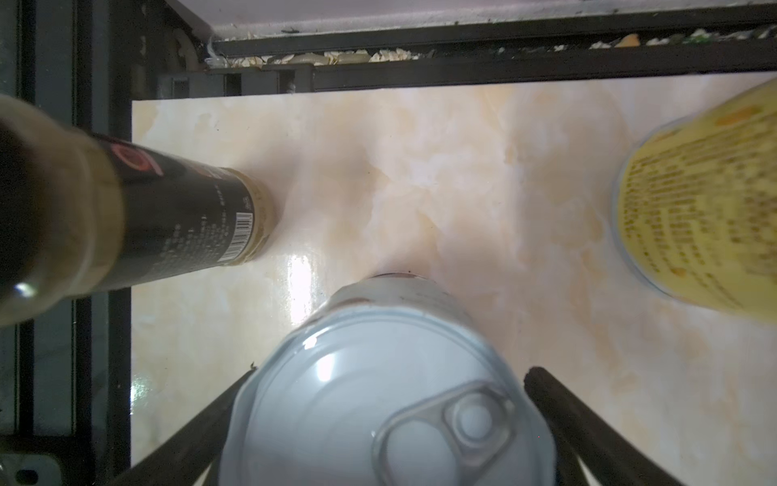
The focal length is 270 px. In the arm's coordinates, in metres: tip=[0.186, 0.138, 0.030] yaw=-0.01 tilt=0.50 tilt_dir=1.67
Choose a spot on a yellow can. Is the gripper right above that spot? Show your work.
Yellow can: pixel (694, 210)
Spot straight below the gripper: (390, 388)
Offset right in the picture ≈ 0.092 m
Offset up in the picture ≈ 0.055 m
Picture right, in the arm's axes = (cos(yaw), sin(yaw)) = (cos(-0.01), sin(-0.01)) = (1.000, -0.010)
Picture up, in the arm's axes = (-sin(yaw), cos(yaw)) = (0.010, 1.000)
Move = offset right × picture right + offset up × picture up = 0.092 × (1.000, -0.010) + 0.055 × (0.010, 1.000) = (0.093, 0.054) m
Target = tip + move = (0.186, 0.138) + (0.093, 0.054) = (0.279, 0.192) m
Distance to move = √(0.093² + 0.054²) = 0.108 m
Lined up (within 0.02 m)? 0.108 ≥ 0.02, so no
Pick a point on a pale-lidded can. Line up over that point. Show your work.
Pale-lidded can: pixel (357, 400)
Spot straight below the gripper: (390, 388)
Offset right in the picture ≈ -0.006 m
Offset up in the picture ≈ 0.014 m, after correcting for the viewing angle (in raw pixels, the point is below the landing spot)
Picture right, in the arm's axes = (cos(yaw), sin(yaw)) = (cos(-0.01), sin(-0.01)) = (1.000, -0.010)
Picture up, in the arm's axes = (-sin(yaw), cos(yaw)) = (0.010, 1.000)
Move = offset right × picture right + offset up × picture up = -0.006 × (1.000, -0.010) + 0.014 × (0.010, 1.000) = (-0.006, 0.014) m
Target = tip + move = (0.186, 0.138) + (-0.006, 0.014) = (0.180, 0.152) m
Distance to move = √((-0.006)² + 0.014²) = 0.015 m
Lined up already (within 0.02 m)? 0.015 < 0.02, so yes
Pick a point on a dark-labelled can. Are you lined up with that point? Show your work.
Dark-labelled can: pixel (188, 218)
Spot straight below the gripper: (390, 388)
Offset right in the picture ≈ -0.057 m
Offset up in the picture ≈ 0.054 m
Picture right, in the arm's axes = (cos(yaw), sin(yaw)) = (cos(-0.01), sin(-0.01)) = (1.000, -0.010)
Picture up, in the arm's axes = (-sin(yaw), cos(yaw)) = (0.010, 1.000)
Move = offset right × picture right + offset up × picture up = -0.057 × (1.000, -0.010) + 0.054 × (0.010, 1.000) = (-0.056, 0.055) m
Target = tip + move = (0.186, 0.138) + (-0.056, 0.055) = (0.130, 0.193) m
Distance to move = √((-0.056)² + 0.055²) = 0.078 m
Lined up (within 0.02 m)? 0.078 ≥ 0.02, so no
